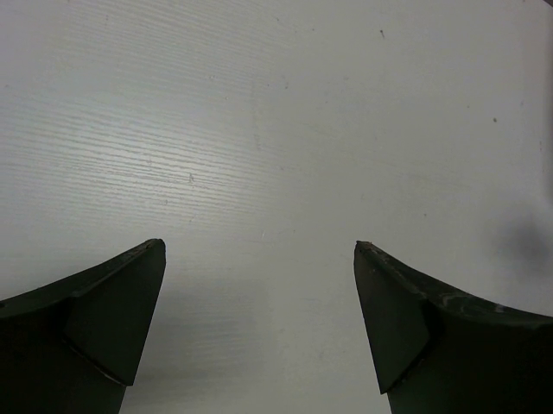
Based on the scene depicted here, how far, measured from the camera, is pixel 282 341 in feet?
0.934

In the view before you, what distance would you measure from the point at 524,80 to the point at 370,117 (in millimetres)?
304

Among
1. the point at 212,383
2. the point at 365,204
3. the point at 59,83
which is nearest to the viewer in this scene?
the point at 59,83

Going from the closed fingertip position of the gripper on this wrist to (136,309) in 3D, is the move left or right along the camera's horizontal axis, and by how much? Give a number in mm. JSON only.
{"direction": "left", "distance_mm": 42}

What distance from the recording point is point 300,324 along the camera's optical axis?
0.961 feet

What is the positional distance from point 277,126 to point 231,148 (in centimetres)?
4.8

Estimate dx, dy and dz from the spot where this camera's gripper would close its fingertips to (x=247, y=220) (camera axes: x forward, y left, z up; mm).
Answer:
(127, 13, 9)

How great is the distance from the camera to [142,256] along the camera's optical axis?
0.125 m

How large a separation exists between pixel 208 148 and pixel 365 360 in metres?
0.245

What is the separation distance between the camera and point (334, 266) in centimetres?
31.2

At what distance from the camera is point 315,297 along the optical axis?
0.988ft

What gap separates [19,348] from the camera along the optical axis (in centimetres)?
6.5

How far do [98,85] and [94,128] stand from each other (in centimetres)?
3.1

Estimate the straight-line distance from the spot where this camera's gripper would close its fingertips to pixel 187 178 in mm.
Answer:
127

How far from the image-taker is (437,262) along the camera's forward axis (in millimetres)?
374

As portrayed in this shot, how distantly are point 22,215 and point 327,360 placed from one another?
0.861ft

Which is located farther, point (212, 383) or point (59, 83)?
point (212, 383)

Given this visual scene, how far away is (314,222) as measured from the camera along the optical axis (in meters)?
0.304

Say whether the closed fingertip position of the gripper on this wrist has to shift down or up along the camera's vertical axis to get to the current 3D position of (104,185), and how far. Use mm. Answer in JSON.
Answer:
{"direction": "up", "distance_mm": 34}

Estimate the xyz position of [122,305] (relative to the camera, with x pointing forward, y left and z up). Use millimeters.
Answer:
(109, 48, -31)

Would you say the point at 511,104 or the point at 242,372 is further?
the point at 511,104

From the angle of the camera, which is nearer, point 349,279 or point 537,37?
point 349,279

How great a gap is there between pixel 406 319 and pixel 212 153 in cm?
20.6

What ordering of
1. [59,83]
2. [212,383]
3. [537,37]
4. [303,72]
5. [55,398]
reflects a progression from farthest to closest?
[537,37], [303,72], [212,383], [59,83], [55,398]

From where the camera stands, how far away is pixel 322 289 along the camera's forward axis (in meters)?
0.305

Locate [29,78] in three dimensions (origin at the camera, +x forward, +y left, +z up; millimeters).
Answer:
(214, 153, 85)

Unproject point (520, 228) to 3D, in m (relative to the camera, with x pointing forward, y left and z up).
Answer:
(0.450, -0.336, -0.024)
